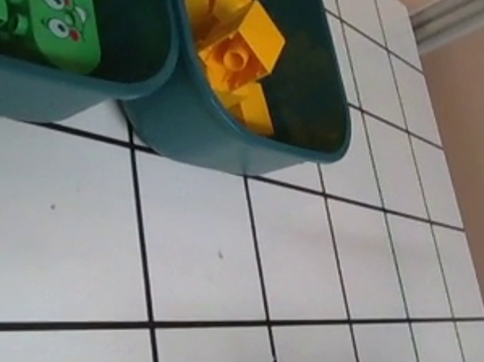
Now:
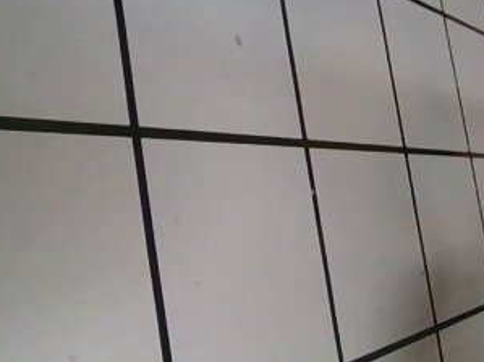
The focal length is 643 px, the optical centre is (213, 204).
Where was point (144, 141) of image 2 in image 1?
[157, 330]
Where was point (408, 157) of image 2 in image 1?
[353, 327]
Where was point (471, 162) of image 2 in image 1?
[410, 326]
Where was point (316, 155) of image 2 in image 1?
[277, 331]
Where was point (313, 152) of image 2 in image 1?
[274, 329]
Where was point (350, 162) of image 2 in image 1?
[304, 334]
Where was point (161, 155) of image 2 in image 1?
[167, 339]
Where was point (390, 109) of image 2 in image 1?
[337, 290]
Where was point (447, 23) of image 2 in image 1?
[388, 217]
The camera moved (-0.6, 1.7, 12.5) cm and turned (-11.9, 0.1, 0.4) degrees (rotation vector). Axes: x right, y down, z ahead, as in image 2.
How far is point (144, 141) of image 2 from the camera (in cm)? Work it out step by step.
Same point in image 1: (157, 330)
Lens distortion: small
Corrected for the turn = (157, 330) rotated by (11.9, -0.1, -0.4) degrees = (157, 195)
Shift in y = 195 - 141 = 54 px
Pixels from centre = 195 - 204 = -9 px
Depth = (focal length * move down - pixels from centre * move ahead) / shift = (643 * 1.7 - (-9) * 12.5) / 54 = (1093.1 - (-112.5)) / 54 = 1205.6 / 54 = 22.3 cm
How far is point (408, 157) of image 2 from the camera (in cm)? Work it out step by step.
Same point in image 1: (353, 327)
Lens distortion: small
Corrected for the turn = (353, 327) rotated by (11.9, -0.1, -0.4) degrees = (350, 191)
Shift in x = 350 - 408 = -58 px
Pixels from centre = 350 - 213 = 137 px
Depth = (focal length * move right - pixels from centre * move ahead) / shift = (643 * (-0.6) - 137 * 12.5) / (-58) = (-385.8 - 1712.5) / (-58) = -2098.3 / (-58) = 36.2 cm
